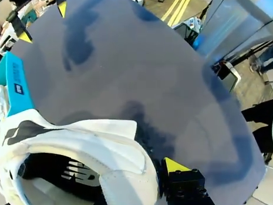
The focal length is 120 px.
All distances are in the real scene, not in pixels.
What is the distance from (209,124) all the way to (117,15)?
584 mm

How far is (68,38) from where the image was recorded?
17.27 inches

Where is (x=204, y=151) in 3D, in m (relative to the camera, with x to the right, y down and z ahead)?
(0.230, 0.167, 0.355)

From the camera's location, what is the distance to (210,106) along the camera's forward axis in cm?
38.0

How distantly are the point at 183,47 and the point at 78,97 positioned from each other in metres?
0.417

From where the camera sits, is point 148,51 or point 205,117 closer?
point 205,117

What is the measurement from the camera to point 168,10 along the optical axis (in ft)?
4.588

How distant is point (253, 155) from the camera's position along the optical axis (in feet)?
1.102

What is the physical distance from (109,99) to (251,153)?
0.641 m

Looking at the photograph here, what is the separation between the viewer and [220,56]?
25.31 inches

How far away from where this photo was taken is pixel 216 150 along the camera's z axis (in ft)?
1.159

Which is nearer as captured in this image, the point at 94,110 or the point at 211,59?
the point at 94,110

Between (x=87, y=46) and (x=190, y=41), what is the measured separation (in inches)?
36.11

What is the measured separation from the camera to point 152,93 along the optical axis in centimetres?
39.0

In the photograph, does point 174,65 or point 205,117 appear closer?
point 205,117

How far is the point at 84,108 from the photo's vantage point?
387 mm

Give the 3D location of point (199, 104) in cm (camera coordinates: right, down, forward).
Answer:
(21.3, 0.4, 38.2)
